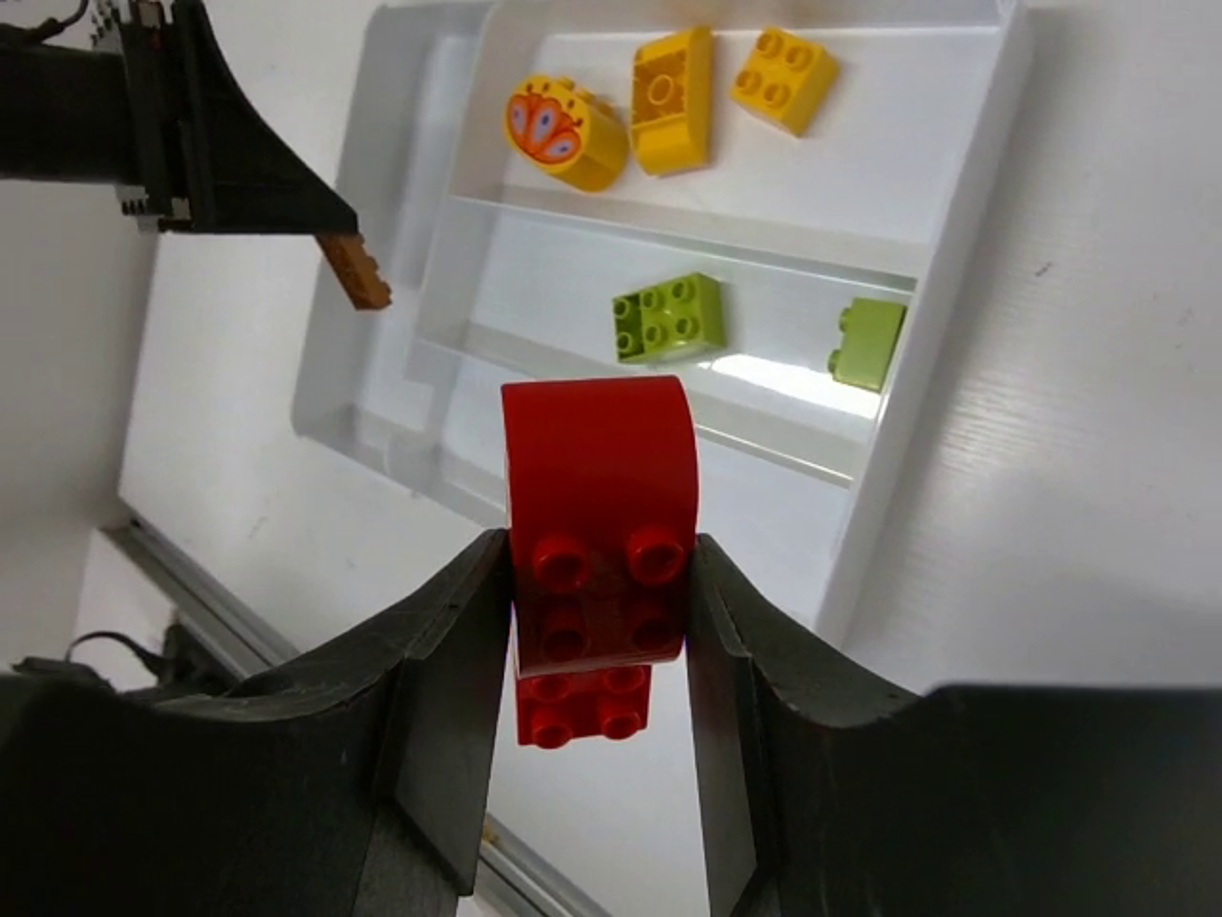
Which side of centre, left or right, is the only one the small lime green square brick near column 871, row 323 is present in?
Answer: right
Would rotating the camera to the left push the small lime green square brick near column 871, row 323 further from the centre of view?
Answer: yes
